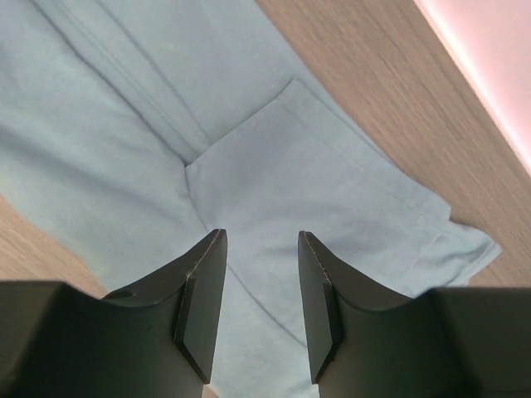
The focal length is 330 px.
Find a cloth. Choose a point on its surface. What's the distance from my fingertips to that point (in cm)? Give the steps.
Where the fingertips would meet: pixel (260, 237), depth ≈ 14.9 cm
Cloth: pixel (158, 126), depth ≈ 25.9 cm
Forward = object depth - fingertip depth = 25.9 - 14.9 = 11.0 cm
Right of the fingertips ≈ -8.4 cm
Down from the fingertips ≈ -7.6 cm
Straight-line distance = √(forward² + right² + down²) = √(11.0² + (-8.4)² + (-7.6)²) = 15.8 cm
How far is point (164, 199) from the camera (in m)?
0.265
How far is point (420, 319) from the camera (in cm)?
4.0
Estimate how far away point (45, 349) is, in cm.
3.4
